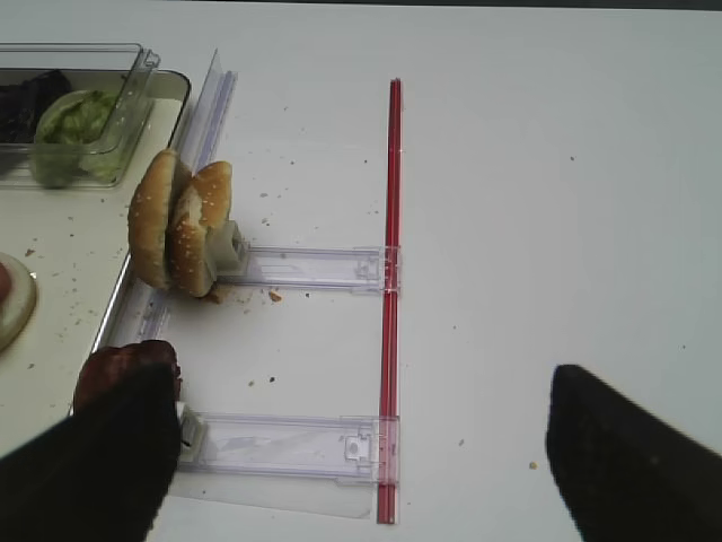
Compare the depth of the surface at (200, 272) and the surface at (96, 99). Which is farther?
the surface at (96, 99)

Compare the depth of the surface at (644, 143) and the surface at (258, 267). Which is farther?
the surface at (644, 143)

Compare the depth of the surface at (313, 224) and the surface at (534, 75). Which is farther?
the surface at (534, 75)

600 millimeters — is the surface at (229, 495) closer than that to the camera? (Y/N)
Y

